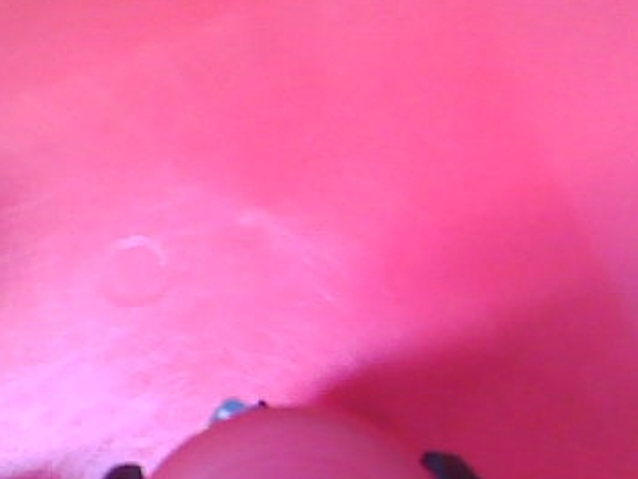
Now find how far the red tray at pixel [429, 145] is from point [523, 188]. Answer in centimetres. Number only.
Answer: 2.2
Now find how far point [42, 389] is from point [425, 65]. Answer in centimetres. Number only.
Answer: 11.0
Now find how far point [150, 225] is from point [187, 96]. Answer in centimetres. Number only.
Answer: 3.1
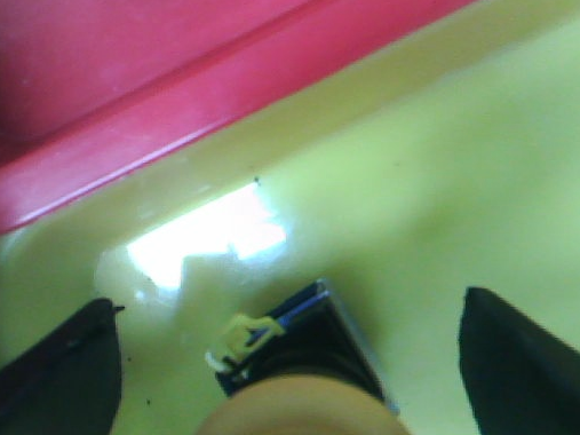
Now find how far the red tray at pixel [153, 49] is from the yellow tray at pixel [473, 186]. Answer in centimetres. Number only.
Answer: 9.4
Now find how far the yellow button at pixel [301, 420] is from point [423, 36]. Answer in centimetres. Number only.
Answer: 9.6
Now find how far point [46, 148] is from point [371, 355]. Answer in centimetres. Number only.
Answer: 9.6
